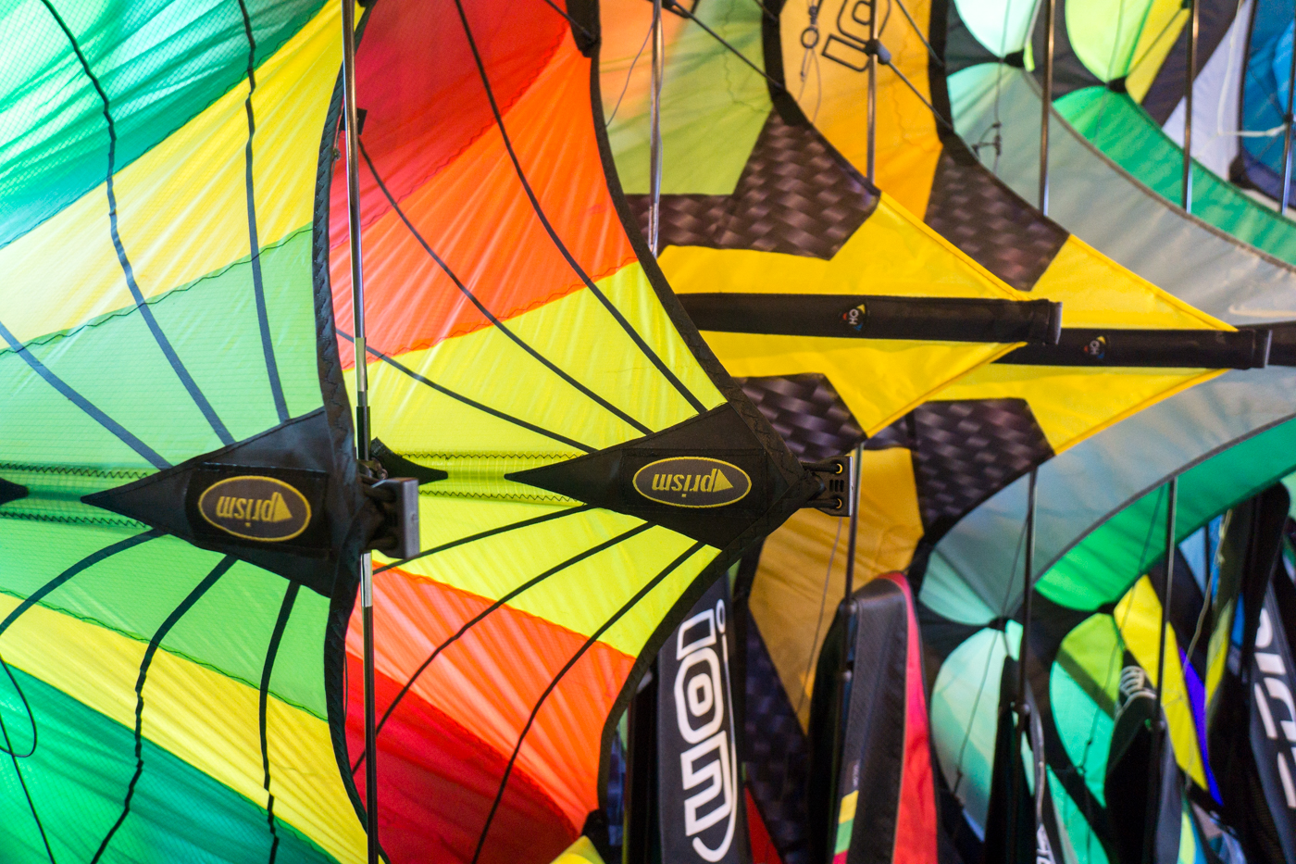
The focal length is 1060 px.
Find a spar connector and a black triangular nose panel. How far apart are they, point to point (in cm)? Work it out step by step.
Spar connector: at (392, 511), depth: about 64.8 cm
Black triangular nose panel: at (259, 502), depth: about 66.4 cm
Gap across the image: about 8.7 cm
Depth gap = 66.4 - 64.8 = 1.6 cm
Distance = sqrt(gap across the image^2 + depth gap^2) = sqrt(8.7^2 + 1.6^2) = 8.8 cm
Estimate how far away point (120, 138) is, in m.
0.861
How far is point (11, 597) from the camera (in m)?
0.837
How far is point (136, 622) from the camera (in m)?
0.811
